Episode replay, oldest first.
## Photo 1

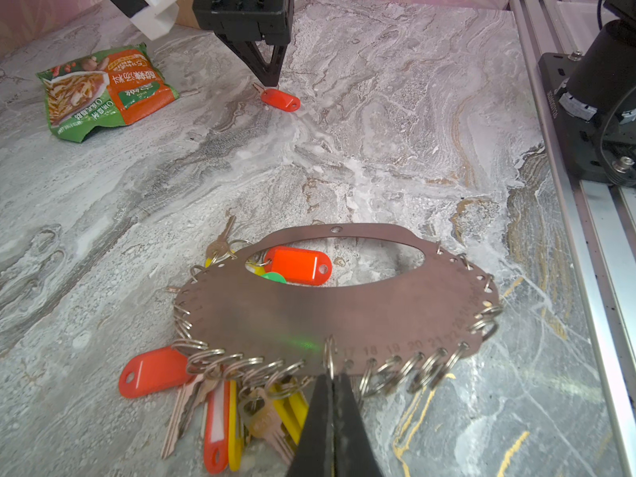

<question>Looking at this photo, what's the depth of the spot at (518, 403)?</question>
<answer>The spot at (518, 403) sits about 0.142 metres away.</answer>
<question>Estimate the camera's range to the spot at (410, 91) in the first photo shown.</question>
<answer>That's 0.301 metres.</answer>
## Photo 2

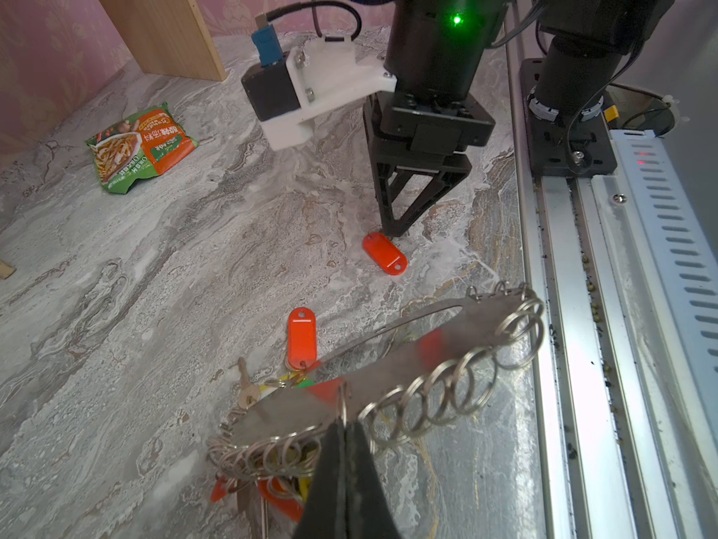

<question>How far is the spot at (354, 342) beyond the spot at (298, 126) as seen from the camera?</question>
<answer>The spot at (354, 342) sits 0.042 metres further back.</answer>
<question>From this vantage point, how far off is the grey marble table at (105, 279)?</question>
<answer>Approximately 0.296 metres.</answer>
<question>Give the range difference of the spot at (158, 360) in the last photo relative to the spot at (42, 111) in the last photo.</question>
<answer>Something like -0.245 metres.</answer>
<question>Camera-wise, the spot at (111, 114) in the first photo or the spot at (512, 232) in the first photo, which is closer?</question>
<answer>The spot at (512, 232) in the first photo is nearer the lens.</answer>
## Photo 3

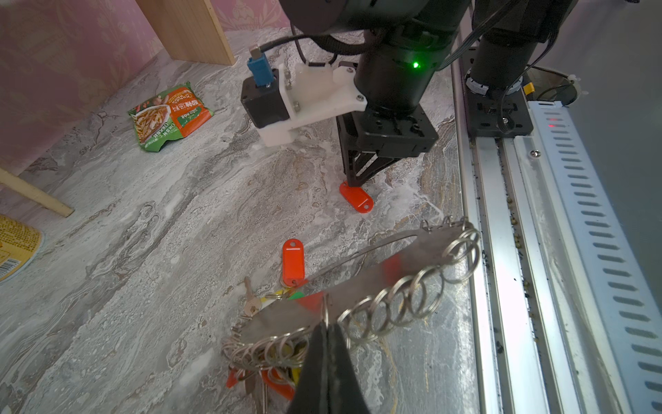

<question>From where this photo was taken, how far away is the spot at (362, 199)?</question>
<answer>I'd say 0.268 metres.</answer>
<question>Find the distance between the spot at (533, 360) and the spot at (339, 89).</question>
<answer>0.248 metres</answer>
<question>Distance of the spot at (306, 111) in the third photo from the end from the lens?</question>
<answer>Close to 0.293 metres.</answer>
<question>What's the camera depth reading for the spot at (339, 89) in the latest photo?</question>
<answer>I'd estimate 0.191 metres.</answer>
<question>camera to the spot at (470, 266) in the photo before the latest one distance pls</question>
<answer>Around 0.262 metres.</answer>
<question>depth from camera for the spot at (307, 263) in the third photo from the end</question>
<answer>It's roughly 0.183 metres from the lens.</answer>
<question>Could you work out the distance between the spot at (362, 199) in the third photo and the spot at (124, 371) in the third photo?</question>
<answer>Around 0.275 metres, point to point.</answer>
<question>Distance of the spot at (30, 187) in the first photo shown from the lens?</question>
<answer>That's 0.258 metres.</answer>
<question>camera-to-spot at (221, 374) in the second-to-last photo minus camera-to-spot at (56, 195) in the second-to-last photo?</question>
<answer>Approximately -0.146 metres.</answer>
